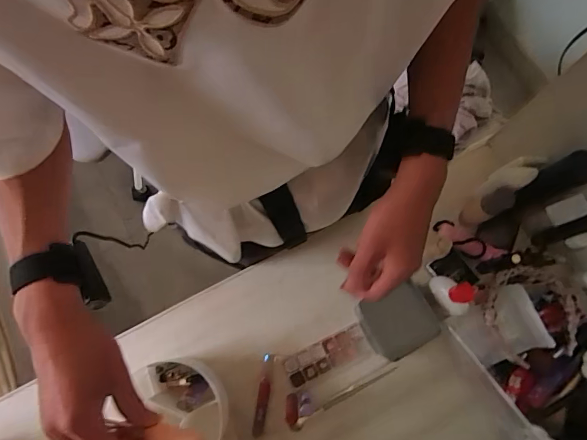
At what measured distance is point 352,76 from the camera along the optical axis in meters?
0.31

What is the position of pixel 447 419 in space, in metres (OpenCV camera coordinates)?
(0.230, 0.298, 0.598)

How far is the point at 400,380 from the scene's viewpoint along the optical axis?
2.106 ft

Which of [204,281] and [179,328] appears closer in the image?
[179,328]

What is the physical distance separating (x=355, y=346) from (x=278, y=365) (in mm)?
118

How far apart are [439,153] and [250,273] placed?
35.0cm

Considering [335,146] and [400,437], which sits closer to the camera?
[335,146]

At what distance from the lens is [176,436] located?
344 mm

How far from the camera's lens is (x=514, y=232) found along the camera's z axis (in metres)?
0.65

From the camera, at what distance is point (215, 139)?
30.1 centimetres

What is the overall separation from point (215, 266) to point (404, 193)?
96.1 cm

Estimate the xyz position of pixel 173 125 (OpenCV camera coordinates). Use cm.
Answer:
(-8.3, -6.5, 27.7)

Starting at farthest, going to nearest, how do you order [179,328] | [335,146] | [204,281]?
[204,281] → [179,328] → [335,146]

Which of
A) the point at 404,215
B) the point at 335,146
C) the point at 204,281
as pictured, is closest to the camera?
the point at 335,146

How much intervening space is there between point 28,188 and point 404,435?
0.59m

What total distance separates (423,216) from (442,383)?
35.9cm

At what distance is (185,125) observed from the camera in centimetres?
27.9

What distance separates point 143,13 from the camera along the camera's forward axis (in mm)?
202

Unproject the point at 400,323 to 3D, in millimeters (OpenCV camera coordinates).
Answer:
(148, 143, 554)

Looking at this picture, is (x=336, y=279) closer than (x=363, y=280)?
No

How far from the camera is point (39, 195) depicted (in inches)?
13.81

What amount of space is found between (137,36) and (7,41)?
0.07 meters

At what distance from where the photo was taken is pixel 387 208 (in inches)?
15.34
